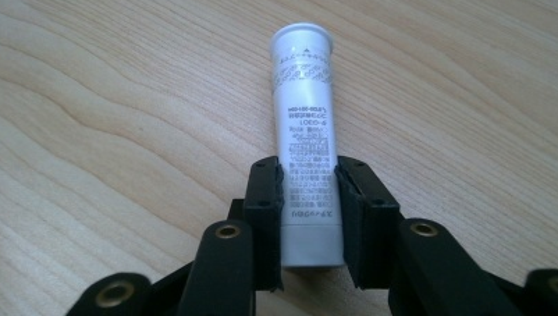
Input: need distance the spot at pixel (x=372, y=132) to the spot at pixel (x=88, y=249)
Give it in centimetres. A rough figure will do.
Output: 12 cm
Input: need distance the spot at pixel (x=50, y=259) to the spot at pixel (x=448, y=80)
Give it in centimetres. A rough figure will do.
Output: 18 cm
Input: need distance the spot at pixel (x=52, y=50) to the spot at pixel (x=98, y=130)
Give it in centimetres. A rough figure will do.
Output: 5 cm
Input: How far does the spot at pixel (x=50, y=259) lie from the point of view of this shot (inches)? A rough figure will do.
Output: 4 in
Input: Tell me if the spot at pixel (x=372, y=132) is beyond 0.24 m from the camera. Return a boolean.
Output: False
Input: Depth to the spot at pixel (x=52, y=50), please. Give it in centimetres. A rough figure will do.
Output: 14 cm
